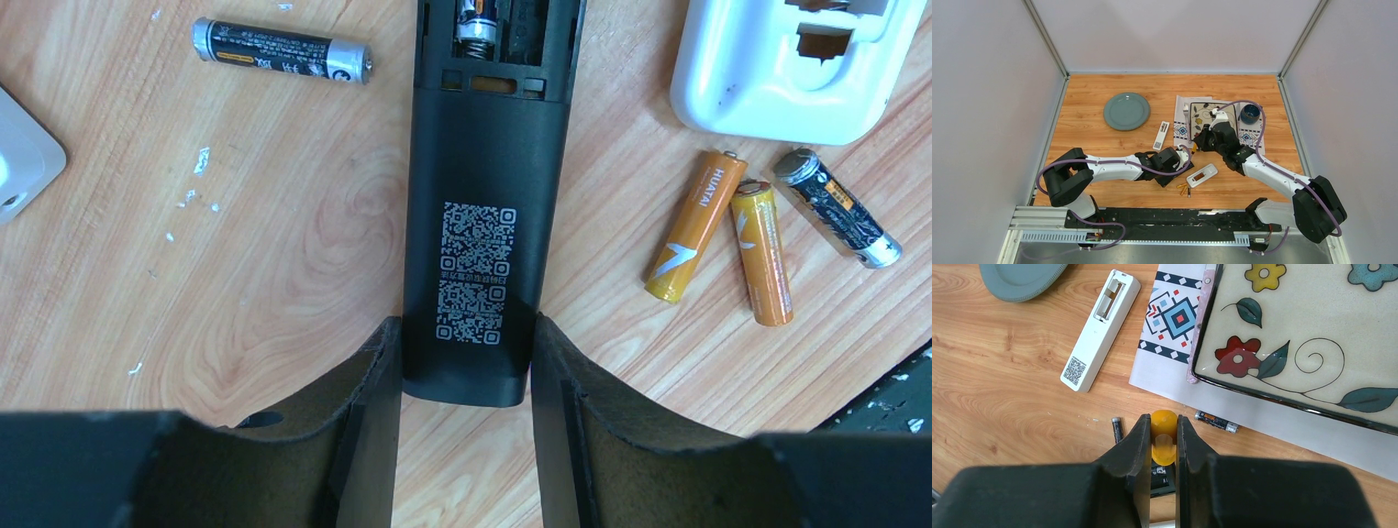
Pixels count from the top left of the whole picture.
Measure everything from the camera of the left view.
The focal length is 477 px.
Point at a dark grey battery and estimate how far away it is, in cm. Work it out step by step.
Location: (837, 207)
Edges: (784, 155), (893, 263)
Apparent span = sqrt((893 - 784)^2 + (263 - 155)^2) = 153 px
Actual span: about 4.4 cm
Depth = focal length * actual span / apparent span = 477 * 4.4 / 153 = 13.7 cm
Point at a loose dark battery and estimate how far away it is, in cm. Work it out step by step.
Location: (283, 51)
Edges: (192, 37), (372, 65)
Apparent span = sqrt((372 - 192)^2 + (65 - 37)^2) = 182 px
Actual span: about 4.4 cm
Depth = focal length * actual span / apparent span = 477 * 4.4 / 182 = 11.5 cm
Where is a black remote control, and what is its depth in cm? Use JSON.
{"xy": [481, 209], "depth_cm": 11.9}
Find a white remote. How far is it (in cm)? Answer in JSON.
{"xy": [792, 66], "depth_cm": 10.2}
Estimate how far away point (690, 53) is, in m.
0.11
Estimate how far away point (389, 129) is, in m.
0.13
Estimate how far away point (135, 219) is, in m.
0.14
